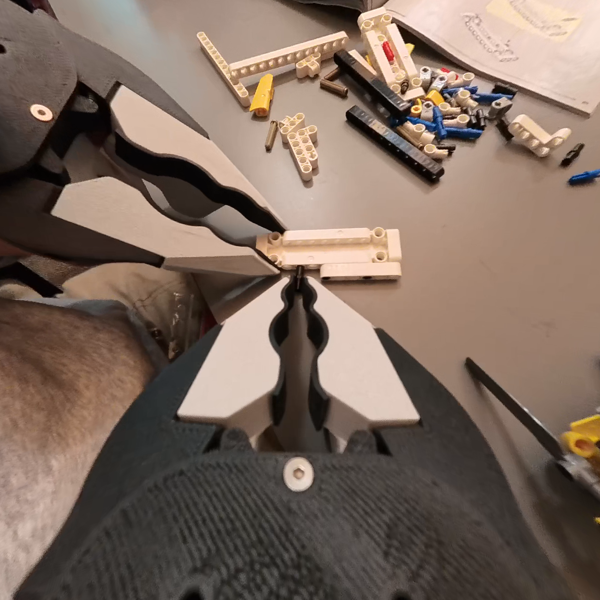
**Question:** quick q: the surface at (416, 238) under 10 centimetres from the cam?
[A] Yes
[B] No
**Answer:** [B]

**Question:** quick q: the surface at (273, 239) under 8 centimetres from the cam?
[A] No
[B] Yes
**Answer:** [A]

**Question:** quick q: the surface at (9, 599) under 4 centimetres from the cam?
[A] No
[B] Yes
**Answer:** [A]

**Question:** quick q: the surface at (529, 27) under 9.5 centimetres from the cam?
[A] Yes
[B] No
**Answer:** [B]

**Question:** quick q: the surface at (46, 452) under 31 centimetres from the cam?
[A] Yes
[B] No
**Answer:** [A]

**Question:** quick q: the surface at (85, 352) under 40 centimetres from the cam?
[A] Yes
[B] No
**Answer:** [A]

